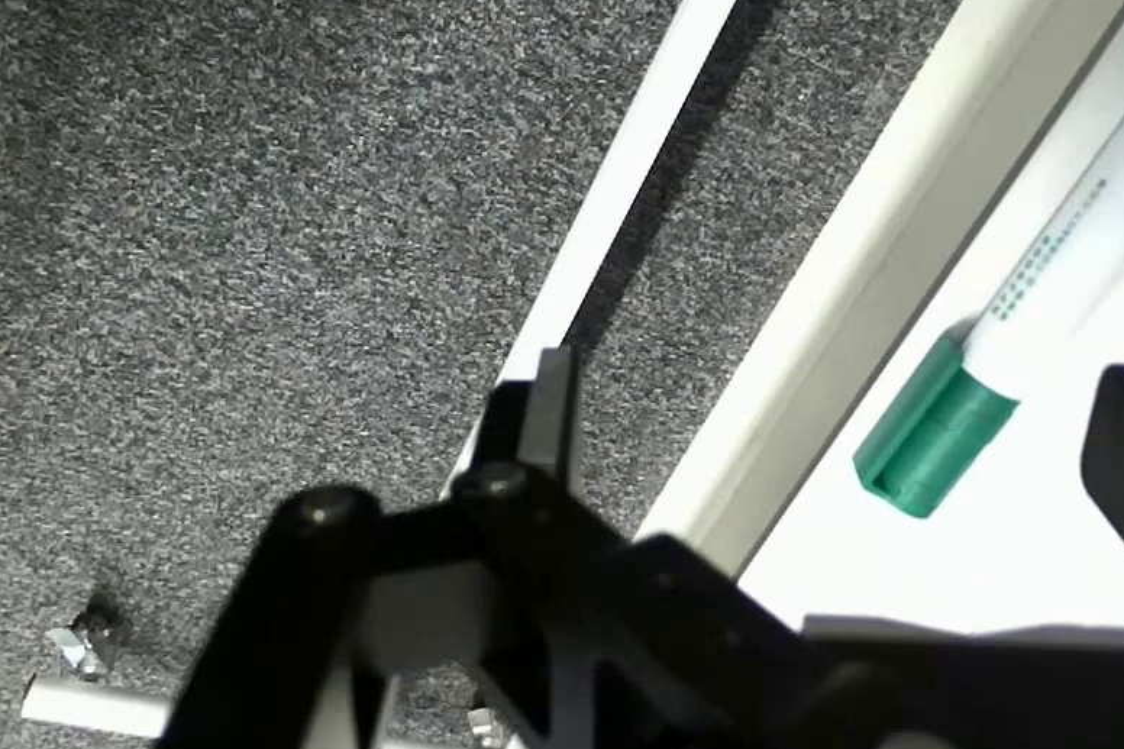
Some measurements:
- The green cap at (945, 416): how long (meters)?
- 0.032 meters.
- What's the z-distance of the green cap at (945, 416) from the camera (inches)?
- 8.3 inches.
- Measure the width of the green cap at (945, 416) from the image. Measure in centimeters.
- 2.1 centimeters.
